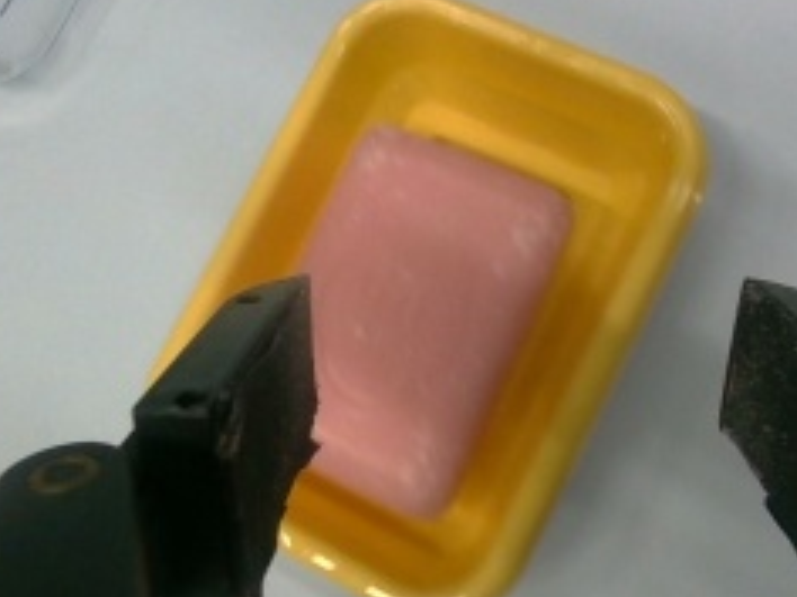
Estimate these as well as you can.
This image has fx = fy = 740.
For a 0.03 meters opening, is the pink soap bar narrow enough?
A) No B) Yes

A

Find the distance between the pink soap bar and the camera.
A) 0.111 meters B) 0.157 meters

B

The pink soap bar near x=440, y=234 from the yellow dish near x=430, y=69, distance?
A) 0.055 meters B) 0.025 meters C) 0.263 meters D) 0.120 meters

A

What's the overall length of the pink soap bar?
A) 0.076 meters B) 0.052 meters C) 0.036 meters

A

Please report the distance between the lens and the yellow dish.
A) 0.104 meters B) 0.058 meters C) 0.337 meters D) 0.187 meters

D

